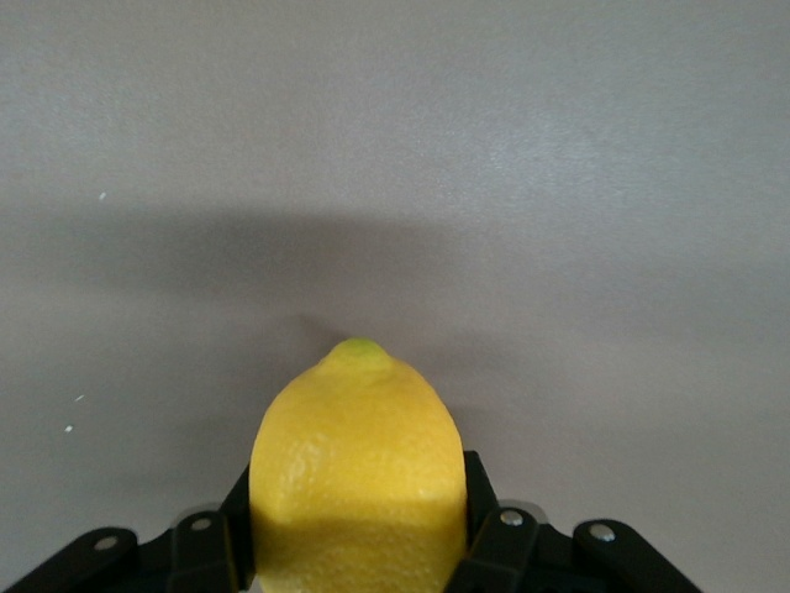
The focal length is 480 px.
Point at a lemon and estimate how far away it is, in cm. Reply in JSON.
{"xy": [358, 482], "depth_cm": 10.7}
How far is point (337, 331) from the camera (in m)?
0.189
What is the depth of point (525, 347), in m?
0.189
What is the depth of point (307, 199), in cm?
17.9
